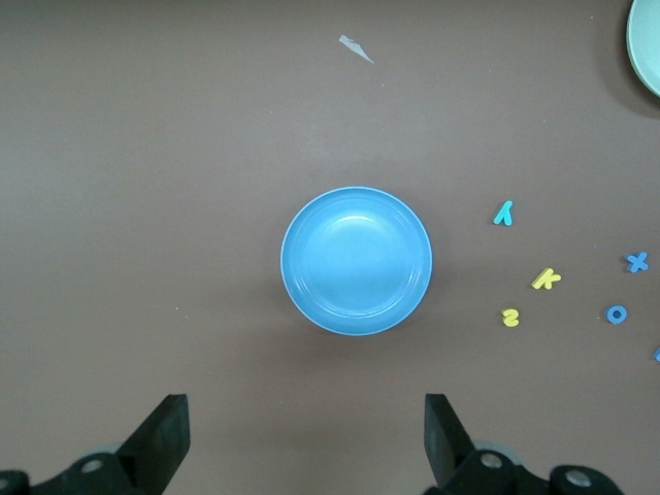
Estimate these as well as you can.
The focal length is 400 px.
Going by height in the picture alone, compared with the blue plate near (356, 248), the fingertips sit lower.
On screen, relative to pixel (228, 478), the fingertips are higher.
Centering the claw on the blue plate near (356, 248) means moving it 4.1 cm right and 3.4 cm up.
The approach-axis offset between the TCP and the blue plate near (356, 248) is 38.0 cm.
